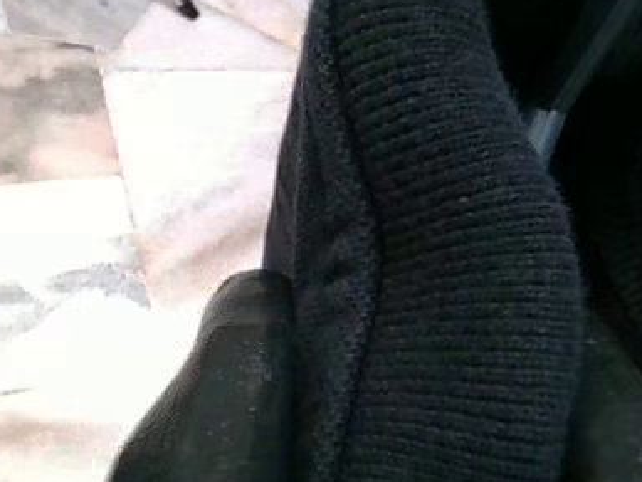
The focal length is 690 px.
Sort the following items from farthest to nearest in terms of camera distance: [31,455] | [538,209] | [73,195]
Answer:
[73,195] → [31,455] → [538,209]

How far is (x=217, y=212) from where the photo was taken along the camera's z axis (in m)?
1.011

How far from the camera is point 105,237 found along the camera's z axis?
98.5 centimetres

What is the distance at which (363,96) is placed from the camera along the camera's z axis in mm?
64

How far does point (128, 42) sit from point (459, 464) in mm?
1235

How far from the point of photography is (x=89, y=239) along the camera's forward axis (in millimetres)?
984

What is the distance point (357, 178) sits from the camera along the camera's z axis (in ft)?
0.214

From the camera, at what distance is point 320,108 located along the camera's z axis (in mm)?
68

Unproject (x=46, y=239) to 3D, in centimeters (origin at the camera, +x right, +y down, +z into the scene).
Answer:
(-39.4, -0.2, 98.3)

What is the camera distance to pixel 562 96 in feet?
0.242

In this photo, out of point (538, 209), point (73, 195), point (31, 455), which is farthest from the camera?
point (73, 195)

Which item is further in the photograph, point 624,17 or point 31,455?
point 31,455

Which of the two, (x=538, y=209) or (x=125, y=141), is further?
(x=125, y=141)

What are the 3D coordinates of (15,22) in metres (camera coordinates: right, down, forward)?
(-0.532, -0.381, 1.206)

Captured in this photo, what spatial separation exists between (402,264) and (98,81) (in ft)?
3.838

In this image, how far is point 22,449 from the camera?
835 mm

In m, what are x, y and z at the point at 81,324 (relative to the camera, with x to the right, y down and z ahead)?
(-0.322, 0.114, 0.917)

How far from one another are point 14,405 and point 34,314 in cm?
12.5

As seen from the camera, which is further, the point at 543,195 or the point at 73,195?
the point at 73,195

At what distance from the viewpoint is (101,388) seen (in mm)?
875

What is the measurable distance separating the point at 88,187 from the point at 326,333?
3.374 ft

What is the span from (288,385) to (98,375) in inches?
34.72

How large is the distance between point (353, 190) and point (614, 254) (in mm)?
35
